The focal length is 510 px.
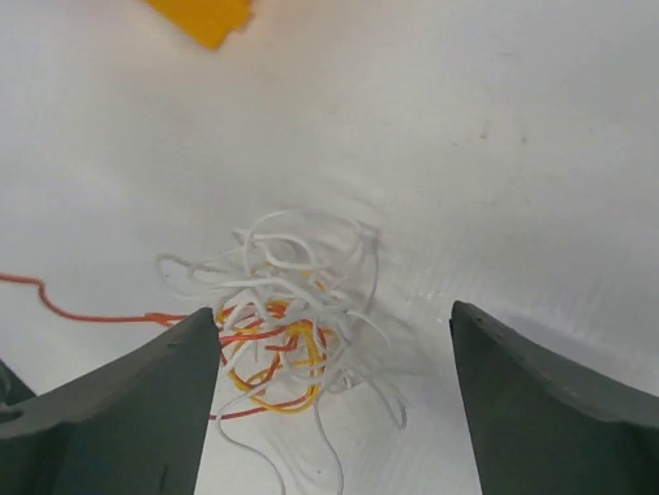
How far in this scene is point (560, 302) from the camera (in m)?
0.19

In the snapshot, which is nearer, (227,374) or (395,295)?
(395,295)

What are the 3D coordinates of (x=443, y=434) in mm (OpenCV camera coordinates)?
(45, 74, 198)

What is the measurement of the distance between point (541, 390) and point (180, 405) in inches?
2.96

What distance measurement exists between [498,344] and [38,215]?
1.178 feet

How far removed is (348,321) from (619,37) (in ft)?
0.52

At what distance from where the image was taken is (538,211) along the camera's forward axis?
7.74 inches

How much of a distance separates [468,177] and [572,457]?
0.506ft

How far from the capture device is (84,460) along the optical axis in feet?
0.23

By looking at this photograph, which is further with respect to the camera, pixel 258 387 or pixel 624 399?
pixel 258 387

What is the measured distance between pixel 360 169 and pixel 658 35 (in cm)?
12.8

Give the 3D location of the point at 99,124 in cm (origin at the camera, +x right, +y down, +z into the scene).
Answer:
(-15.7, -8.4, 35.1)

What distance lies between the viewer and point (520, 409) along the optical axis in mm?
95

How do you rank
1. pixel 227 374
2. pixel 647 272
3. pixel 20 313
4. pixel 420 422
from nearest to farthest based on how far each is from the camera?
pixel 647 272, pixel 420 422, pixel 227 374, pixel 20 313

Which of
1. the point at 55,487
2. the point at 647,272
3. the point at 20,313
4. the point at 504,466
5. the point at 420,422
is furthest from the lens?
the point at 20,313

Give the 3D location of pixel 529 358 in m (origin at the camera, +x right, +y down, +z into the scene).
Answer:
(0.039, 0.022, 0.099)

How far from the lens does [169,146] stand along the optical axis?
311 millimetres

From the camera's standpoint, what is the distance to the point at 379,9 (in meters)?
0.25

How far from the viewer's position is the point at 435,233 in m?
0.22

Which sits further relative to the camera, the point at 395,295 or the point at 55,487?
the point at 395,295

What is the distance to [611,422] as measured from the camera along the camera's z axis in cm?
6.4

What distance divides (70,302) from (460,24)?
0.28 meters

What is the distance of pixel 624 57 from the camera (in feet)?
0.63
